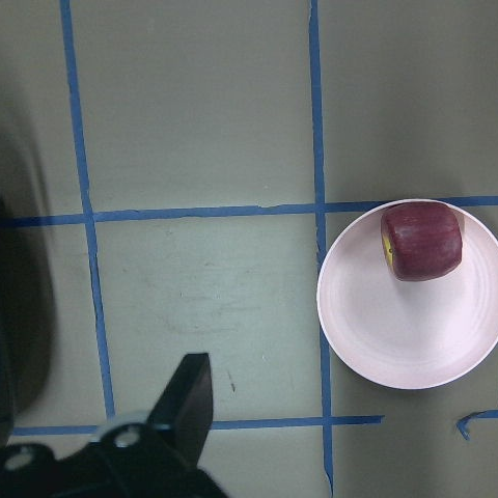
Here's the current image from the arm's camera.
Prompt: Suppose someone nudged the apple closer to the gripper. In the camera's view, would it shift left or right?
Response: Left.

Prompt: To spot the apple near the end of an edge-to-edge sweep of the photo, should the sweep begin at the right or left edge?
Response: Left.

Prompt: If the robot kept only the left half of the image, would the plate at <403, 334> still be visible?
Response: No.

